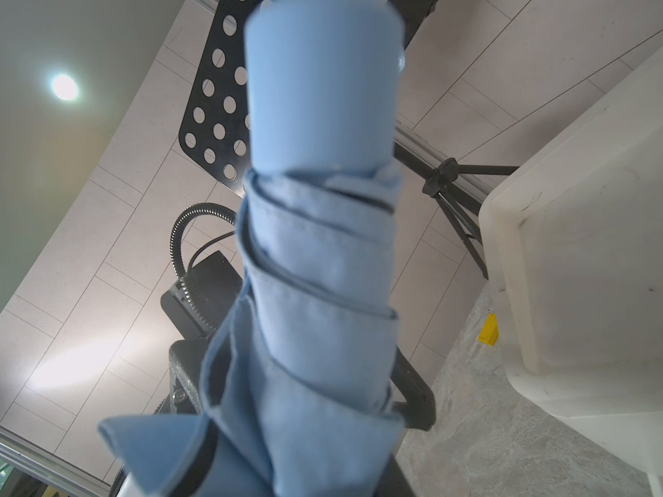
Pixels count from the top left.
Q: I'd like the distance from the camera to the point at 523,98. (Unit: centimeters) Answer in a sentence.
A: The point at 523,98 sits 47.5 centimeters from the camera.
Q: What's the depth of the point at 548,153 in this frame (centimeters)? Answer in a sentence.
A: From the viewpoint of this photo, the point at 548,153 is 27.4 centimeters away.
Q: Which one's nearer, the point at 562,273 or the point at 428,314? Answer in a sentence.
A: Of the point at 562,273 and the point at 428,314, the camera is closer to the point at 562,273.
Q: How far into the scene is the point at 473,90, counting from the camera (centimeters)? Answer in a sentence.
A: Seen from the camera, the point at 473,90 lies at a depth of 51.9 centimeters.
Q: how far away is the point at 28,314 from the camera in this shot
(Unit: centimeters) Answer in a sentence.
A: The point at 28,314 has a depth from the camera of 58.8 centimeters.
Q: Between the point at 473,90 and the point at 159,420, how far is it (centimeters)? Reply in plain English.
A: Straight-line distance, the point at 159,420 to the point at 473,90: 61.3 centimeters.
